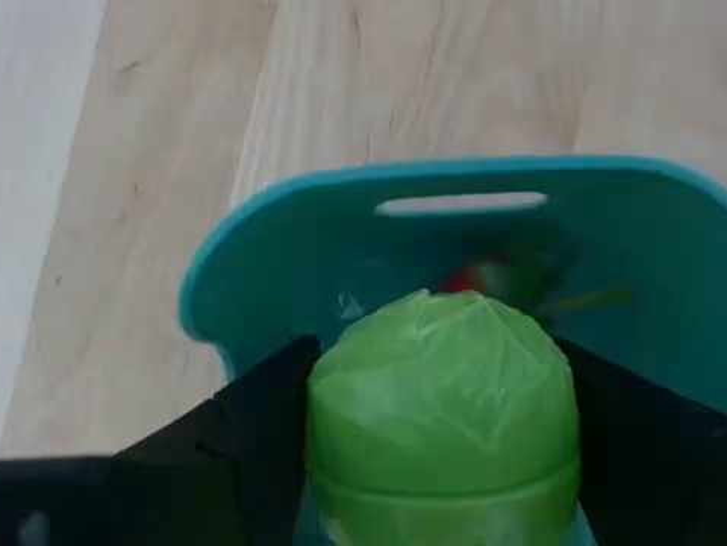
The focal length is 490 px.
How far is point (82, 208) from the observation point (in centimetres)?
14.4

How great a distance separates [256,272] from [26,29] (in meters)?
0.111

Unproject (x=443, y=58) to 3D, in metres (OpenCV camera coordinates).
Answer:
(0.023, -0.061, 0.138)

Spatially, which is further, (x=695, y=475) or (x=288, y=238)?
(x=288, y=238)

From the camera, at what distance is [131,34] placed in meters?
0.144

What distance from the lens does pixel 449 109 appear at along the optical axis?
138mm

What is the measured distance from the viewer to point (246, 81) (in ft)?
0.465

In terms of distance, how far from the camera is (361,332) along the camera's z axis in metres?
0.084

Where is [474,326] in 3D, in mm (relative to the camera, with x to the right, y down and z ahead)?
(18, 9, 78)

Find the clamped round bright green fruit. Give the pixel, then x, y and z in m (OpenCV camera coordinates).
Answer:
(441,398), at (0.011, 0.018, 0.071)

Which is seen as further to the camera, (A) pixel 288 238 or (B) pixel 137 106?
(B) pixel 137 106

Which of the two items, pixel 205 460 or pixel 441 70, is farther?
pixel 441 70

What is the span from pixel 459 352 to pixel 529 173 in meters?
0.032

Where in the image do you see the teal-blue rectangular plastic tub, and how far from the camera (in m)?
(283, 241), 0.100 m

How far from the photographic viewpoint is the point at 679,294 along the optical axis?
96mm

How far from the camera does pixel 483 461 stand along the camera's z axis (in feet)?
0.225

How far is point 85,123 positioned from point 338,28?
77mm

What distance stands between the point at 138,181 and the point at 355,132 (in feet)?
0.207

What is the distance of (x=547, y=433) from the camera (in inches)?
2.84
